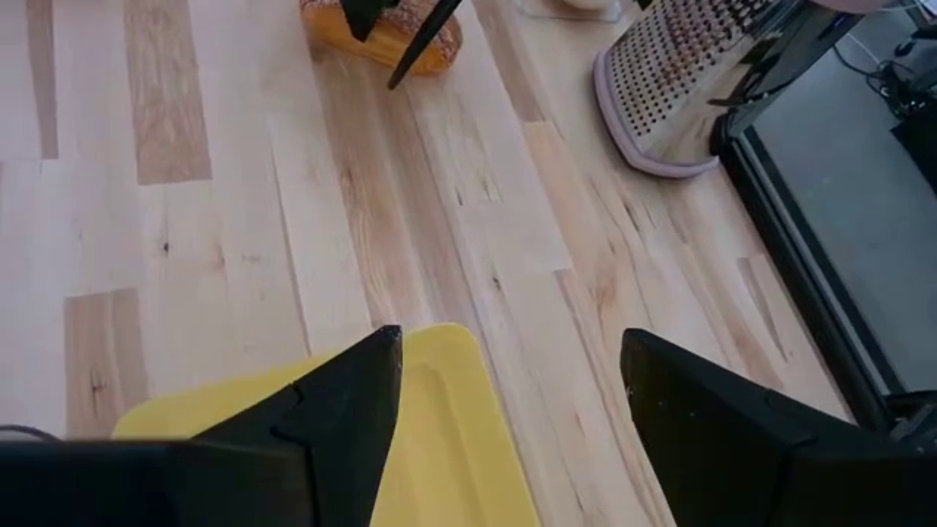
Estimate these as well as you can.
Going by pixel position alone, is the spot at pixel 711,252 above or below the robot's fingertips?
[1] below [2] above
2
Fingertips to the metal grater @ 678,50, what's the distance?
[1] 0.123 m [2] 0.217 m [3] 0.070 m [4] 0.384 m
4
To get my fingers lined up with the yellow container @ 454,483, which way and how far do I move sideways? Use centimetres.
2.0 cm to the left.
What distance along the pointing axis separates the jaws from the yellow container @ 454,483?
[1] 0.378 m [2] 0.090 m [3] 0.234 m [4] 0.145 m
4
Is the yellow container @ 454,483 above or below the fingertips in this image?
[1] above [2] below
2
